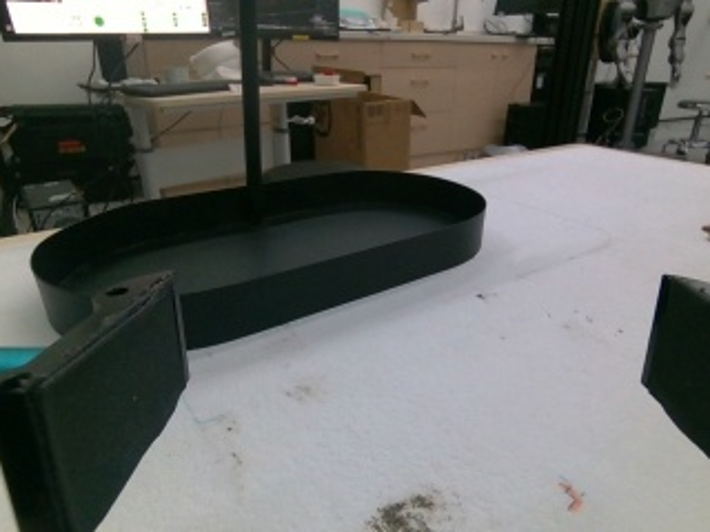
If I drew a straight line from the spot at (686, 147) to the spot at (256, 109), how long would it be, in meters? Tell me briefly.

I'd say 4.32 meters.

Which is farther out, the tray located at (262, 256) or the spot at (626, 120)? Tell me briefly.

The spot at (626, 120) is further.

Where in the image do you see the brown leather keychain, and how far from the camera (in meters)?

I can't answer that: there isn't a brown leather keychain in the photo.

